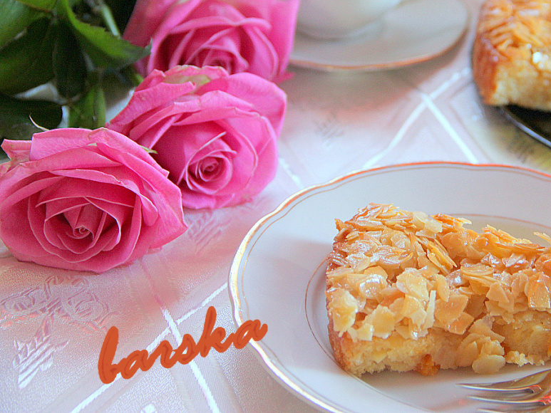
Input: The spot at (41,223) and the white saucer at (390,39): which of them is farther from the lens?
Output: That's the white saucer at (390,39).
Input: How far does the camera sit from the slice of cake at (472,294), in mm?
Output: The slice of cake at (472,294) sits about 329 mm away.
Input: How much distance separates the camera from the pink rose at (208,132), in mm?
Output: 375 mm from the camera.
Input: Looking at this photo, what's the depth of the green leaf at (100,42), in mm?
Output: Close to 403 mm.
